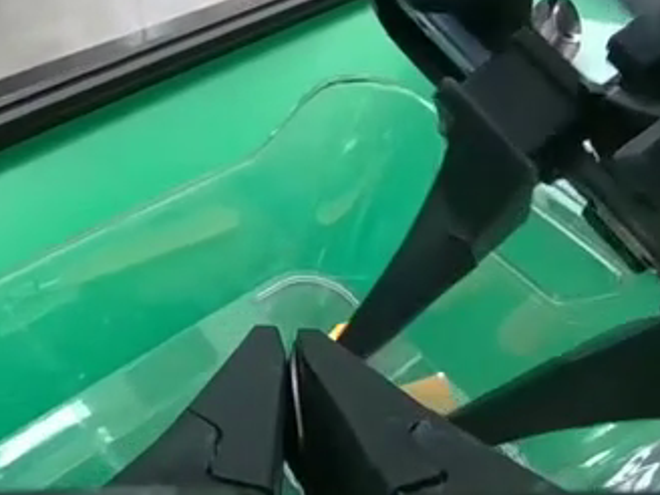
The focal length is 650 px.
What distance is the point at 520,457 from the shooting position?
28.6cm

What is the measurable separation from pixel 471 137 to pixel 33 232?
0.755 ft

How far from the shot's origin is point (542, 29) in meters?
0.497

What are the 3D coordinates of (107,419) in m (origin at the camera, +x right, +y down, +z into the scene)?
(-0.089, 0.069, 0.251)

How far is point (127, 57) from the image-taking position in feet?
1.261

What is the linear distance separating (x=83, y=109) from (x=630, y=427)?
1.052ft

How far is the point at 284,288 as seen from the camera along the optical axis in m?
0.313

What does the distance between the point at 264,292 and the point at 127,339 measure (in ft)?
0.229

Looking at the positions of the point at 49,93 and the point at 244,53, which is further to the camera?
the point at 244,53

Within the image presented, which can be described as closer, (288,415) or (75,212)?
(288,415)

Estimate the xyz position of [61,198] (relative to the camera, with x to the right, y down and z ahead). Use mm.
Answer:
(-139, -25, 320)

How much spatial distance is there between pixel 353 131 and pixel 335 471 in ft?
0.661

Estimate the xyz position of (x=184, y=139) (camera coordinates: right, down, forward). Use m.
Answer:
(-0.085, -0.062, 0.370)

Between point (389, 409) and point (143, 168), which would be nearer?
point (389, 409)

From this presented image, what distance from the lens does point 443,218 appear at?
0.541ft

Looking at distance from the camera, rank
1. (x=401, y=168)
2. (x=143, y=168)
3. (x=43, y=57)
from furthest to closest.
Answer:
(x=43, y=57) > (x=143, y=168) > (x=401, y=168)

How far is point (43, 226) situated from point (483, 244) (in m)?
0.226

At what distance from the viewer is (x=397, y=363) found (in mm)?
301

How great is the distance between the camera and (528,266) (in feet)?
0.873

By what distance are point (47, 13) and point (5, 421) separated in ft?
6.431

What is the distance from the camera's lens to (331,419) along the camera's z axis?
8.0 centimetres

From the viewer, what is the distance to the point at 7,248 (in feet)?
0.960

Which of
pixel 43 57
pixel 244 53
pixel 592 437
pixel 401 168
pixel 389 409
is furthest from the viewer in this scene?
pixel 43 57
